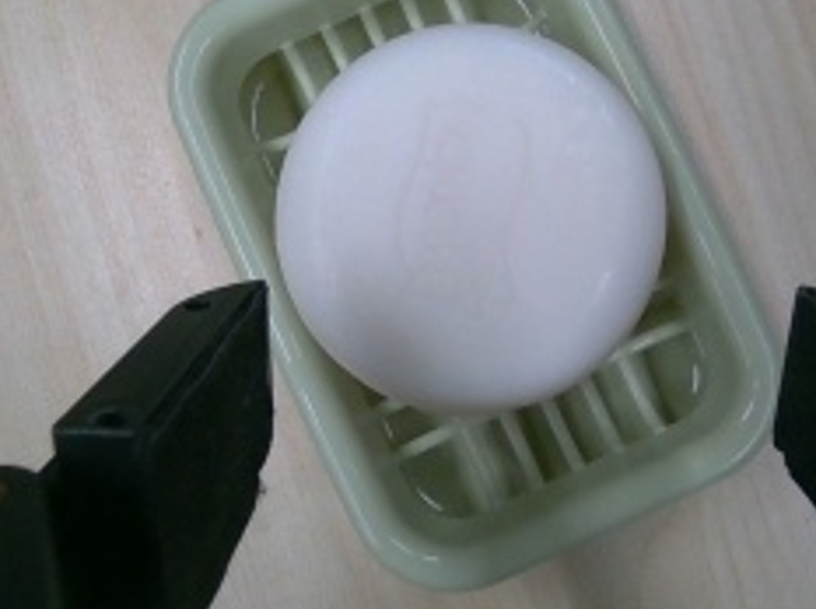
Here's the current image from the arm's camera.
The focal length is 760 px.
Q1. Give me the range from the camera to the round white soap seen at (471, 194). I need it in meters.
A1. Approximately 0.12 m.

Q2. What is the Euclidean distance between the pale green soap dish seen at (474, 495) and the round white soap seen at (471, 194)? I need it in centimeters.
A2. Approximately 7 cm.

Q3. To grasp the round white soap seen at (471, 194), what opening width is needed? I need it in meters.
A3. Approximately 0.06 m.

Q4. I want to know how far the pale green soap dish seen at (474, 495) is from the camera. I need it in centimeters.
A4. Approximately 15 cm.

